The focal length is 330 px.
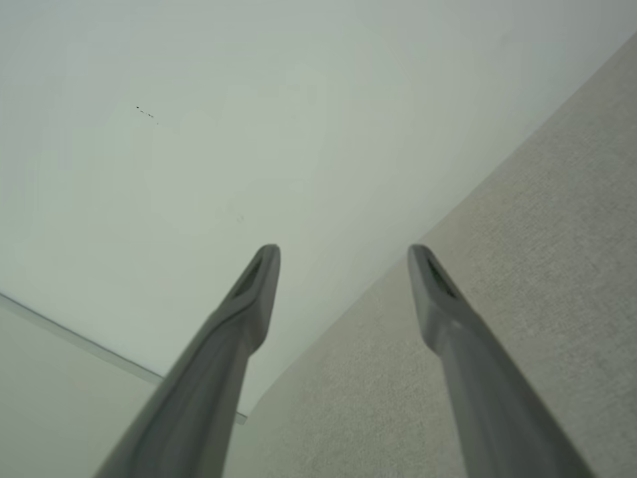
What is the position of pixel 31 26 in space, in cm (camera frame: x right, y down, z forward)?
(-53.2, -39.2, 59.5)

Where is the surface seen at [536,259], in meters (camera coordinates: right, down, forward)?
(0.174, 0.017, 0.246)

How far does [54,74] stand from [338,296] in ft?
2.415

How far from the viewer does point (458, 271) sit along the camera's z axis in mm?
331

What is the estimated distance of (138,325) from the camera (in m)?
0.987

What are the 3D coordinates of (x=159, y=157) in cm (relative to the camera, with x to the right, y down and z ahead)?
(-32.6, -16.8, 68.3)

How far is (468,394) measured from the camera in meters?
0.063

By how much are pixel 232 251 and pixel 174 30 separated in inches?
17.45

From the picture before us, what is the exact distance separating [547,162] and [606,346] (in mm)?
204

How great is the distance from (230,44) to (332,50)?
0.173 metres

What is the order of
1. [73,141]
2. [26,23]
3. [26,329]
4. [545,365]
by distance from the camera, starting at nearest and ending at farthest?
[545,365]
[26,23]
[73,141]
[26,329]

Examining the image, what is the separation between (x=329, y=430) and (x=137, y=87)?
661 millimetres

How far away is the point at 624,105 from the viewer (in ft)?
0.837

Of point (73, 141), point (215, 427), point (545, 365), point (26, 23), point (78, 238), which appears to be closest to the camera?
point (215, 427)

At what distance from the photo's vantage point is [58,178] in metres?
0.761

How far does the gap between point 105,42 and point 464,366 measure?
764mm

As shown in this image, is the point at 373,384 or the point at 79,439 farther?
the point at 79,439

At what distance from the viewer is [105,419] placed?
37.79 inches

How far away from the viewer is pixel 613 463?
5.54 inches

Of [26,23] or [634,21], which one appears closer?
[634,21]

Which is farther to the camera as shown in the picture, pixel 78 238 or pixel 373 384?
pixel 78 238

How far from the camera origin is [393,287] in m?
0.450

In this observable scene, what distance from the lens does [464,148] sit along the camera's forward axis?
54.9cm
